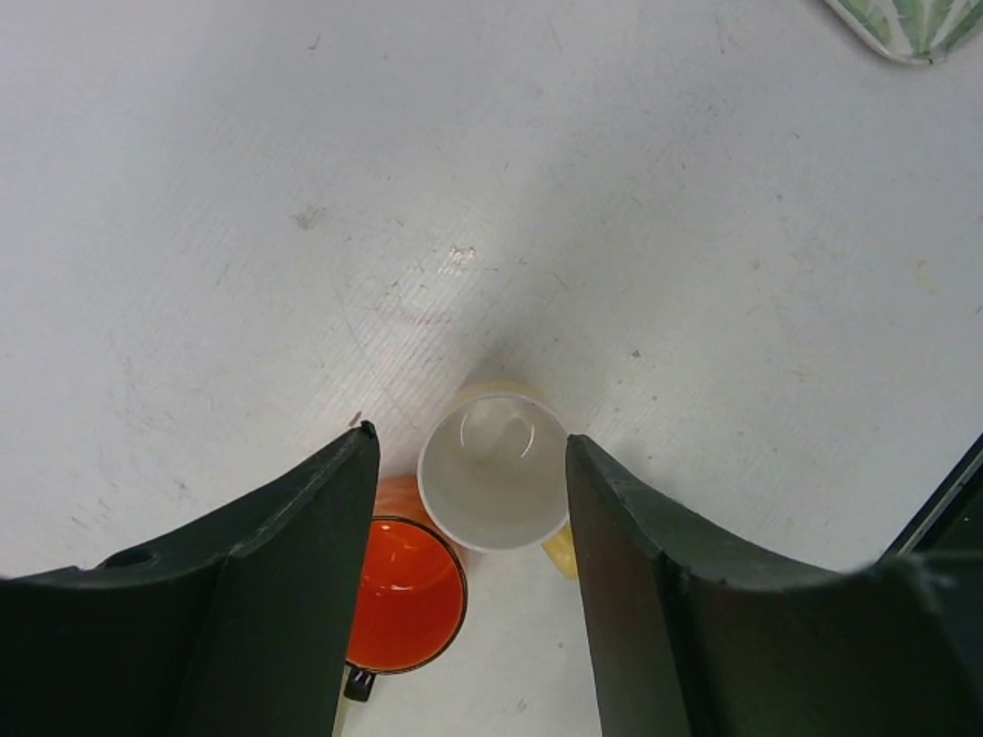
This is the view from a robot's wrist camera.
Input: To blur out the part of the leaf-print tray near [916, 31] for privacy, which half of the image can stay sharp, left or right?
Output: left
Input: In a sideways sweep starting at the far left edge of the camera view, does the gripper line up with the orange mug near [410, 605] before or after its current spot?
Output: before
